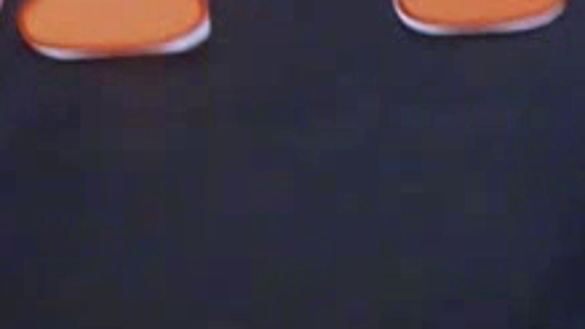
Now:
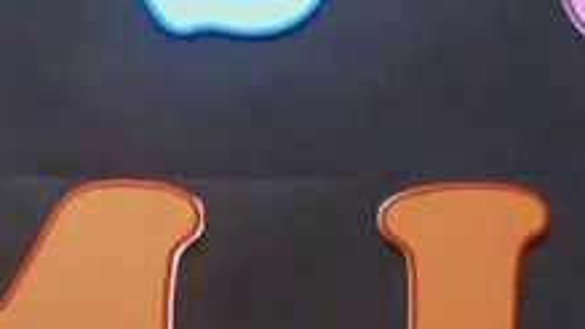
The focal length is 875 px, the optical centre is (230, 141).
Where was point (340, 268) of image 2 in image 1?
out of view
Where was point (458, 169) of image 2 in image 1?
out of view
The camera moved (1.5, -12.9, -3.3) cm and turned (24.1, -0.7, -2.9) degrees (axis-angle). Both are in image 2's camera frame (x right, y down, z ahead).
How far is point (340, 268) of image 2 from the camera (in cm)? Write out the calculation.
In image 1: out of view, so can't triangulate
Depth ~ 75.2 cm
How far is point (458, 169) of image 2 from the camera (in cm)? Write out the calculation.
In image 1: out of view, so can't triangulate
Depth ~ 77.6 cm
